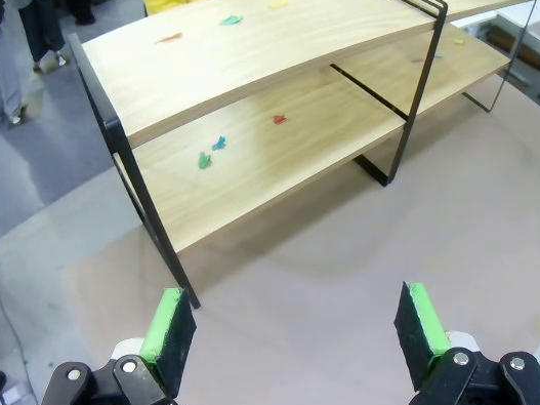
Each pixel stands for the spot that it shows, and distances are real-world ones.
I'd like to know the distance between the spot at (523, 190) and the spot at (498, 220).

Around 12.4 centimeters.

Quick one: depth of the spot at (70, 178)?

I'd say 162.0 centimeters.

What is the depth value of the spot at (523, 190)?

The camera is 66.0 centimeters from the spot at (523, 190).

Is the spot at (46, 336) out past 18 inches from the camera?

Yep.

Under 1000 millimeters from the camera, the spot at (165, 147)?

Yep.

